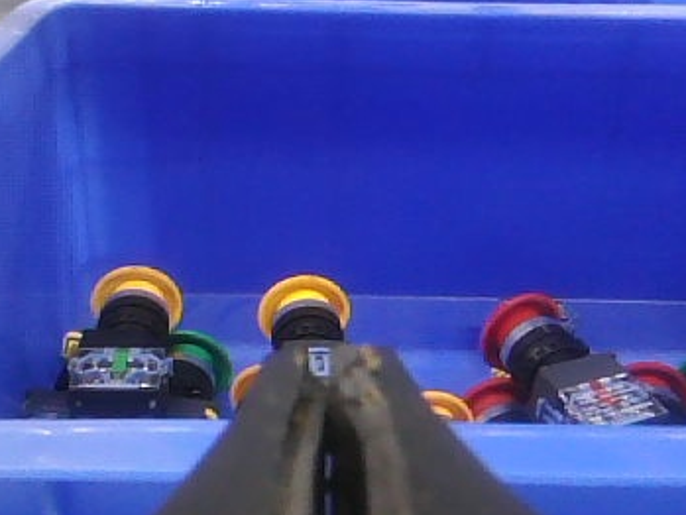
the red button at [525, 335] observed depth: 17 inches.
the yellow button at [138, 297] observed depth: 16 inches.
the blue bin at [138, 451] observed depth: 7 inches.
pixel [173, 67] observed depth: 18 inches.
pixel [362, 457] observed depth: 4 inches.
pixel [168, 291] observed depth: 16 inches.
